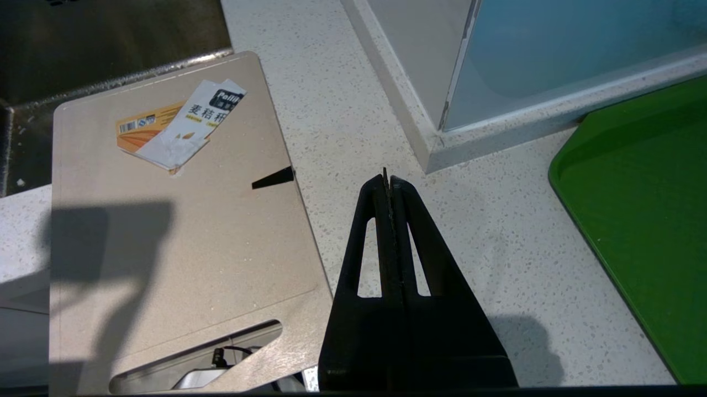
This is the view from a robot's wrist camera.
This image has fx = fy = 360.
Seen from the camera, pixel x=529, y=331 lies at a depth of 31 centimetres.
From the camera's viewpoint, the closer of the dark green mat at x=641, y=209 and pixel x=172, y=133 is the dark green mat at x=641, y=209.
The camera is separated from pixel x=131, y=109 by 44 centimetres.
Between pixel x=297, y=60 and pixel x=102, y=28, the lens is nearest to pixel x=297, y=60.
